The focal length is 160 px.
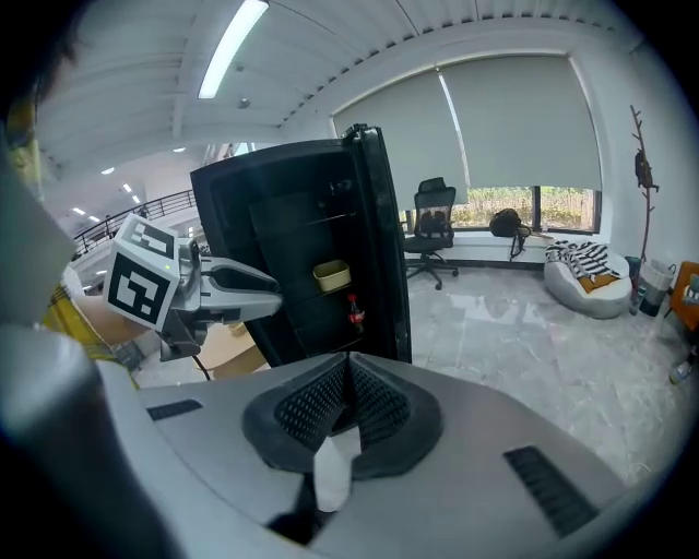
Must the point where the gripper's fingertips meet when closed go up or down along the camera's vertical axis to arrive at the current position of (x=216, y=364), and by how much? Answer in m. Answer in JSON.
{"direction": "down", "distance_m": 0.328}

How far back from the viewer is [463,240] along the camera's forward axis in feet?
5.456

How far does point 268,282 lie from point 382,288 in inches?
11.44

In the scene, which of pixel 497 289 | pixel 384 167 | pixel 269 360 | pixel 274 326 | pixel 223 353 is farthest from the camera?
pixel 497 289

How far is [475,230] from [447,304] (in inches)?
46.54

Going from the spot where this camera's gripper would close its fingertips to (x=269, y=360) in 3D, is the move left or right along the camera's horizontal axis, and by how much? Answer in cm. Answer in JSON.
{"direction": "left", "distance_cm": 20.0}

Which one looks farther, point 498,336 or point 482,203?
point 482,203

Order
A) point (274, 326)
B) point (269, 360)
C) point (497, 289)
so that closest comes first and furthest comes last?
point (269, 360) < point (274, 326) < point (497, 289)

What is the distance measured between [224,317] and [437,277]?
1.711 metres

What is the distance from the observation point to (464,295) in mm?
1309

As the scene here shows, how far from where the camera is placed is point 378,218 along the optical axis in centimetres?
34.7

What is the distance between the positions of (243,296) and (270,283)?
0.057 meters

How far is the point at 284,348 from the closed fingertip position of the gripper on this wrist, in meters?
0.405

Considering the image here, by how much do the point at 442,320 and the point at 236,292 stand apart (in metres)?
1.295

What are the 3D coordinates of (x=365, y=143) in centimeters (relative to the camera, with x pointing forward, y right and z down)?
(28.1, 2.8, -26.9)

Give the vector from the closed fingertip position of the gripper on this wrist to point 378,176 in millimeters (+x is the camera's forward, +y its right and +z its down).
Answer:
(197, 61, -256)

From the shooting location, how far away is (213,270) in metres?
0.169

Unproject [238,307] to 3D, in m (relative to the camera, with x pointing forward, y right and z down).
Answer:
(0.158, -0.123, 0.034)

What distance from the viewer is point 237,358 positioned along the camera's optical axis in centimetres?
59.0

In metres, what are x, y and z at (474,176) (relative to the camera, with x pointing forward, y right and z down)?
(1.430, 1.375, -1.122)

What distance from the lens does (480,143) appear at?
4.017ft

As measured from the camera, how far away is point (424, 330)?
1088 millimetres

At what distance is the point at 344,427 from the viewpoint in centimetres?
59.3

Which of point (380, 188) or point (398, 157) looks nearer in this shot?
point (380, 188)

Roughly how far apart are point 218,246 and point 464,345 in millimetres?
1236

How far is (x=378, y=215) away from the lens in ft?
1.122
